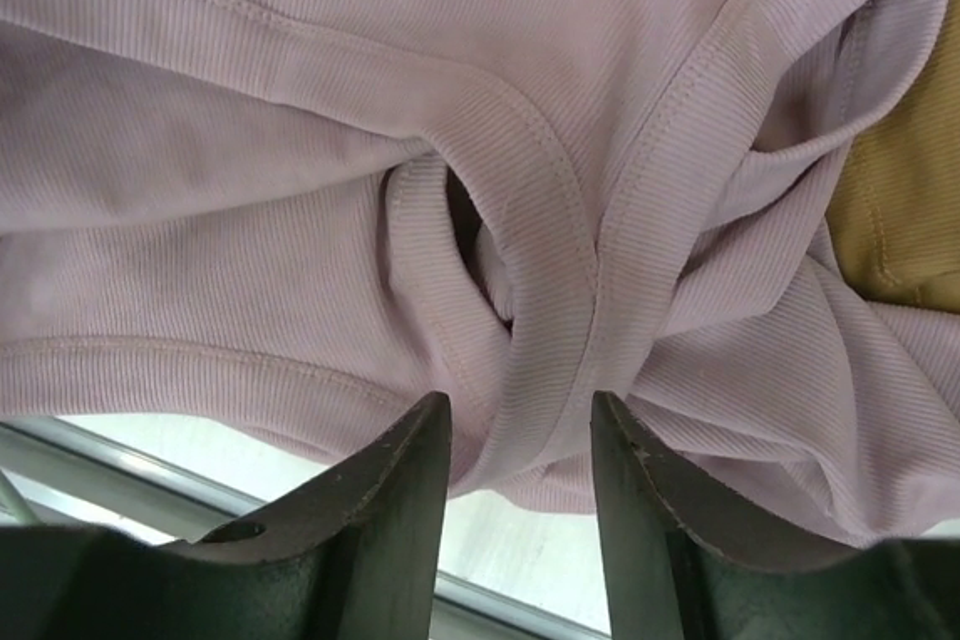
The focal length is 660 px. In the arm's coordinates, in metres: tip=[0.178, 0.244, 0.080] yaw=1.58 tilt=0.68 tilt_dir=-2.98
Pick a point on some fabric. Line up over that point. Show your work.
Fabric: pixel (252, 91)
Going straight down, the gripper lands at: (522, 394)
Error right in the image ≈ -0.077 m
Error up in the image ≈ 0.072 m
Image right, in the arm's axes = (cos(yaw), sin(yaw)) = (cos(1.58), sin(1.58)) = (-0.009, 1.000)
Image up, in the arm's axes = (-sin(yaw), cos(yaw)) = (-1.000, -0.009)
Move = error right * image right + error up * image up = -0.077 * (-0.009, 1.000) + 0.072 * (-1.000, -0.009) = (-0.071, -0.078) m
Target = tip + move = (0.178, 0.244) + (-0.071, -0.078) = (0.107, 0.166) m
Distance to move = sqrt((-0.071)^2 + (-0.078)^2) = 0.105 m
Lined up before moving (within 0.02 m)? 0.105 >= 0.02, so no
